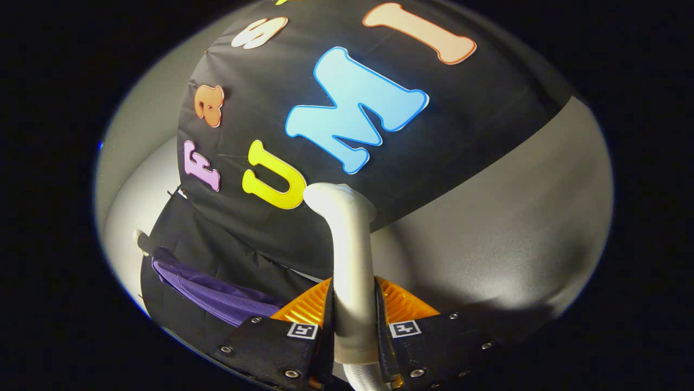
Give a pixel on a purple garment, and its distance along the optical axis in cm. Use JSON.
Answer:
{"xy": [217, 293], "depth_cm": 22.9}

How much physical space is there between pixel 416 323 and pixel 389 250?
16.6cm

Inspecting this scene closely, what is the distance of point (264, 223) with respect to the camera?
2.758 feet

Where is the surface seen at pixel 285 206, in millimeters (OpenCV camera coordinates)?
(-290, 20, 729)

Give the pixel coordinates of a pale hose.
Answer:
[363,377]

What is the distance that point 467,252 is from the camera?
132 mm

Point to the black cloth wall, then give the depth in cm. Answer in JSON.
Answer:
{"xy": [434, 136], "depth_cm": 38.5}

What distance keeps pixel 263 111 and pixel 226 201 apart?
636 millimetres

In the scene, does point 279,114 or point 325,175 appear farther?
point 325,175

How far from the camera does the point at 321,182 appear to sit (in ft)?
1.970

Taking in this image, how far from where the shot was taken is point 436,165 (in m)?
0.442

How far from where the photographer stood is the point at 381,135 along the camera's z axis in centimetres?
42.7

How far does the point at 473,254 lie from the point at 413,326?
101 millimetres

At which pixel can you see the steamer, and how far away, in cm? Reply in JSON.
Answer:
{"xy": [351, 260], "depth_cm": 12.3}

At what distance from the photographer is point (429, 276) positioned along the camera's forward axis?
155mm

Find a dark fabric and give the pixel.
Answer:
(179, 244)

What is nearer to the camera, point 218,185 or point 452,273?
point 452,273

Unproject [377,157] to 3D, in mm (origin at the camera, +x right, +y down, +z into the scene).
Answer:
(68, -144, 481)

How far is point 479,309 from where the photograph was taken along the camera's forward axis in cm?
9.1

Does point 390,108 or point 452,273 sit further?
point 390,108

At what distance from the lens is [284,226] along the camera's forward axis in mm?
825

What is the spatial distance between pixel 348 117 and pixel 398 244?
37.3 cm
